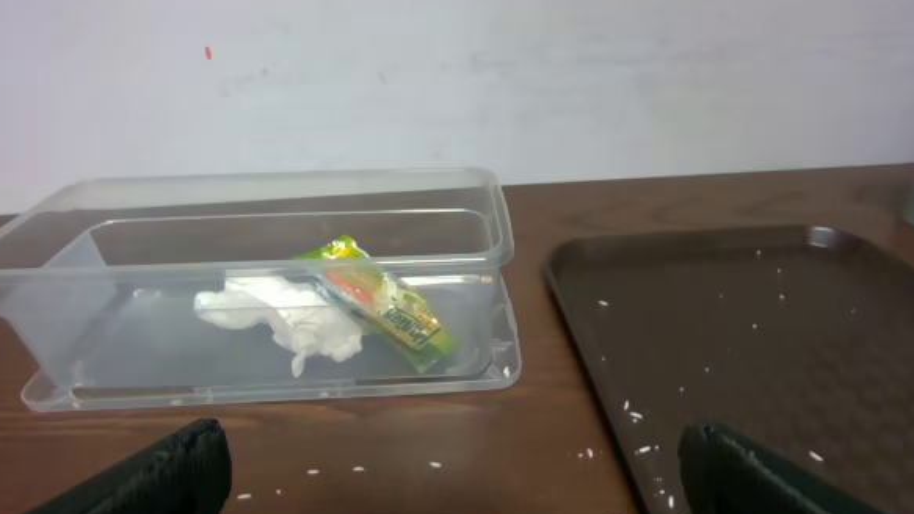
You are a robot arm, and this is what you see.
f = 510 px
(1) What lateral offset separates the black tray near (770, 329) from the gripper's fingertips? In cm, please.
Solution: right: 23.1 cm
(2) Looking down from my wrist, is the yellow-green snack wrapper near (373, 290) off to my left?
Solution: yes
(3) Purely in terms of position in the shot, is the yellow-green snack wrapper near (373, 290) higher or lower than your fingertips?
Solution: higher
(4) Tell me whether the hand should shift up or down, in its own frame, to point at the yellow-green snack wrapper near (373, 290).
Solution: down
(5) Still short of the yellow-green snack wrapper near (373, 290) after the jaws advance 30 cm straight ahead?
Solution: no
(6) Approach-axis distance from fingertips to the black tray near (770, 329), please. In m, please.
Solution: 0.243 m
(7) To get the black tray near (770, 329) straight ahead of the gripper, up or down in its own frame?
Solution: down
